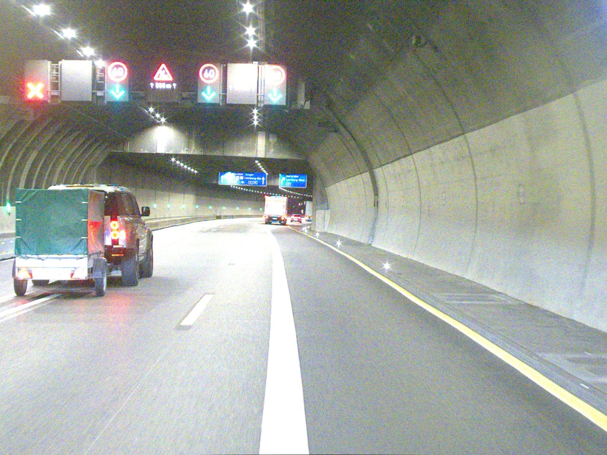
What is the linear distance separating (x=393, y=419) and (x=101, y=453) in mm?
2253

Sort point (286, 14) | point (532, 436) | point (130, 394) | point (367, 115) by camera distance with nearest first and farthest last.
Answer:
point (532, 436)
point (130, 394)
point (286, 14)
point (367, 115)

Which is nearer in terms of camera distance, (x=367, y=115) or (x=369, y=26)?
(x=369, y=26)

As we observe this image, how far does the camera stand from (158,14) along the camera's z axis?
46.0 m

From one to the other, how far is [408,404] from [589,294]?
26.0ft

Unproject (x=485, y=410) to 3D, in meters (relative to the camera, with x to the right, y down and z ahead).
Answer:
(1.33, 1.33, 9.55)

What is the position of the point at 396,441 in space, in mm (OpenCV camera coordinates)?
(595, 1361, 8318)

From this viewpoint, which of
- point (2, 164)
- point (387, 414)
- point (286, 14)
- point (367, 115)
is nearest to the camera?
point (387, 414)

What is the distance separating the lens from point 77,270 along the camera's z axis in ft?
64.8

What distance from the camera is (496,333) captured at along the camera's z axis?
15.2m

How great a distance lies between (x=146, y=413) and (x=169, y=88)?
126 feet

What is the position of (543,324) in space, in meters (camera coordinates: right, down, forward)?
(2.91, 1.17, 15.79)

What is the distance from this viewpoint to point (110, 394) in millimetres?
10206

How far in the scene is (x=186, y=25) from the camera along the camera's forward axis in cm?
4892

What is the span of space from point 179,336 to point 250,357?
7.40 feet

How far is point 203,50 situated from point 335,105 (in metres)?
6.87

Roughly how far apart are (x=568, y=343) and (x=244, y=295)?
28.3ft

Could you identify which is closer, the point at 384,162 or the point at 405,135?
the point at 405,135

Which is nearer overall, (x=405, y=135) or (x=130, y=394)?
(x=130, y=394)

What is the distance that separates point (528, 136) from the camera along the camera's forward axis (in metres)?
21.6

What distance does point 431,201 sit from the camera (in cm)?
3710

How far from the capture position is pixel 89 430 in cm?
861

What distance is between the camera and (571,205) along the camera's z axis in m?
19.0
